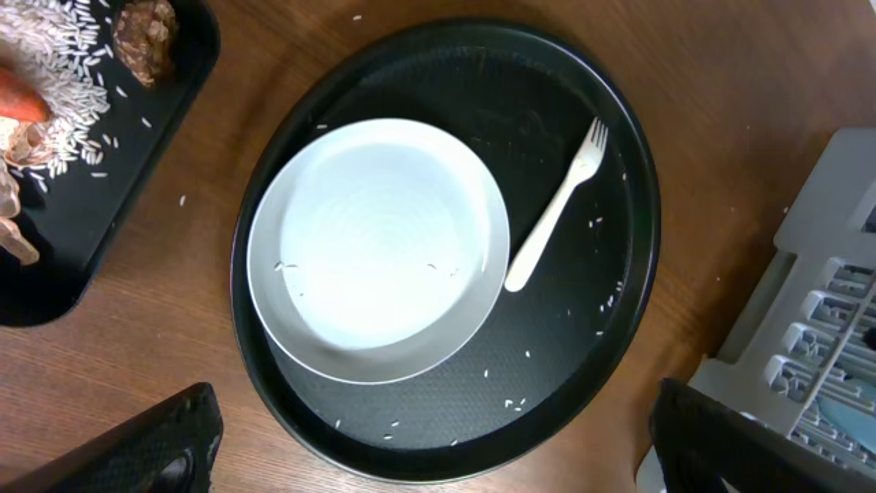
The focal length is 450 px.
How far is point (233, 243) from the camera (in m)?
0.27
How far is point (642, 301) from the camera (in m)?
0.43
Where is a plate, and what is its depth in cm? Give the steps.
Pixel: (378, 248)
Endpoints: (378, 119), (378, 382)
Size in the image = 382 - 119 = 263 px
Real size ~ 19.2 cm
Distance = focal length * real size / size in the image = 450 * 19.2 / 263 = 32.9 cm
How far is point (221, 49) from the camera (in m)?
0.26
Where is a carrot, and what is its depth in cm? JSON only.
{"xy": [22, 103], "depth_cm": 21.8}
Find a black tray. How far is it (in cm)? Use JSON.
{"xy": [482, 77], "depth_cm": 32.4}
